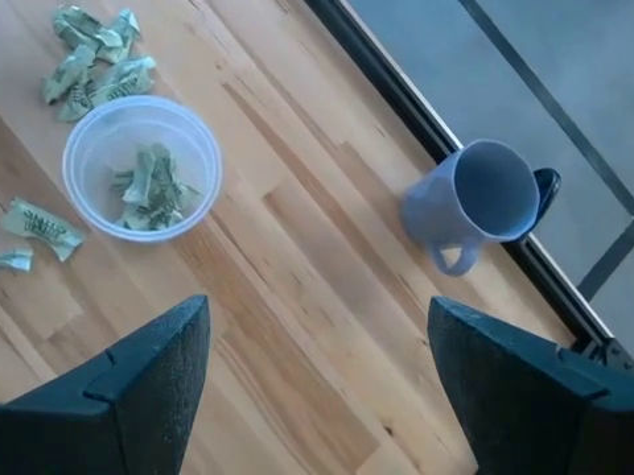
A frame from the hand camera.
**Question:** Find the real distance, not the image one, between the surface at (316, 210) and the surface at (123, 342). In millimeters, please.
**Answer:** approx. 349 mm

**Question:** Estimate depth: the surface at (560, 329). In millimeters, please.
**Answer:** approx. 488 mm

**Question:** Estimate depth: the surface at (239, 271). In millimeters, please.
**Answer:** approx. 384 mm

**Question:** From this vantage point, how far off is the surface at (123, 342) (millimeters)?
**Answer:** approx. 77 mm

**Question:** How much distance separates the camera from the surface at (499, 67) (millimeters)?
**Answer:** approx. 1717 mm

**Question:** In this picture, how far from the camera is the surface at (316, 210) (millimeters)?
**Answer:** approx. 421 mm

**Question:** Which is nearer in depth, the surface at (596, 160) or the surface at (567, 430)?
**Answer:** the surface at (567, 430)

